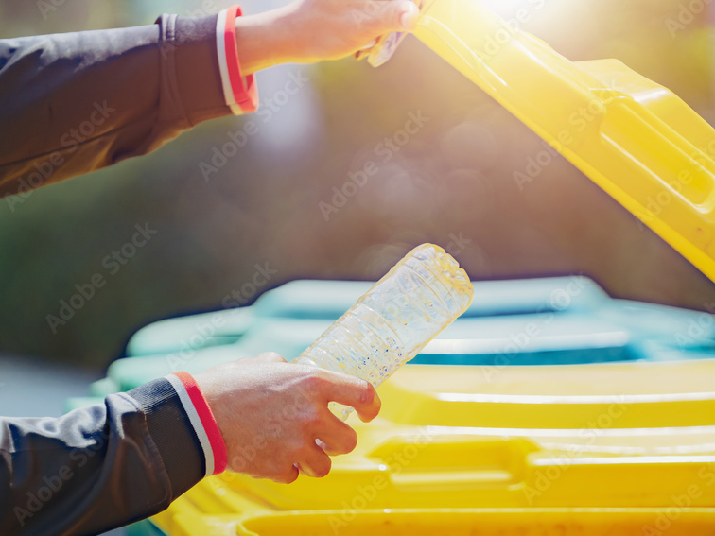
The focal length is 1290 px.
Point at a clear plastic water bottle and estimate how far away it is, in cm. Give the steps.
Location: (393, 319)
Edge pixels: (331, 370), (458, 264)
Apparent size = √((458 - 331)² + (370 - 264)²) = 165 px
Actual size ≈ 14.0 cm
Depth = focal length × actual size / apparent size = 1290 × 14.0 / 165 = 109.5 cm
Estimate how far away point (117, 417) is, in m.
0.866
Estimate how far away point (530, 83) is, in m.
1.013
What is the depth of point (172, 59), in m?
1.112
